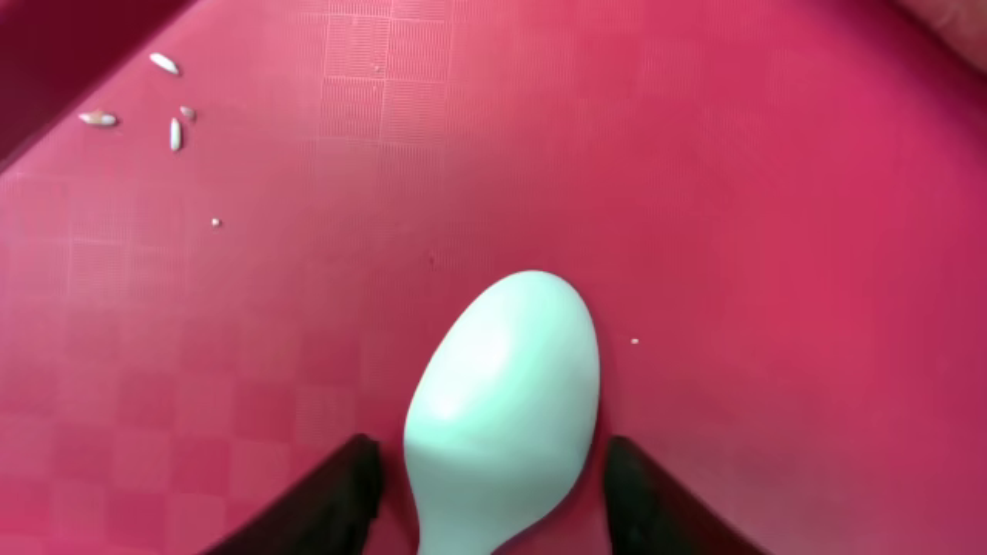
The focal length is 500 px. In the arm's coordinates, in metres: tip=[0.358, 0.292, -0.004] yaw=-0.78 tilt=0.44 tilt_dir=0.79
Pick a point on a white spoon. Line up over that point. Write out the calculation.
White spoon: pixel (501, 409)
Spot straight below the gripper: (487, 459)
Offset right in the image ≈ 0.002 m
Offset up in the image ≈ 0.011 m
Image right, in the arm's axes = (cos(yaw), sin(yaw)) = (cos(-0.78), sin(-0.78)) = (0.711, -0.703)
Image up, in the arm's axes = (-sin(yaw), cos(yaw)) = (0.703, 0.711)
Move = offset right × image right + offset up × image up = 0.002 × (0.711, -0.703) + 0.011 × (0.703, 0.711) = (0.009, 0.006) m
Goal = tip + move = (0.358, 0.292) + (0.009, 0.006) = (0.367, 0.298) m
Distance to move = √(0.009² + 0.006²) = 0.011 m
Already lined up (within 0.02 m)? 0.011 < 0.02, so yes
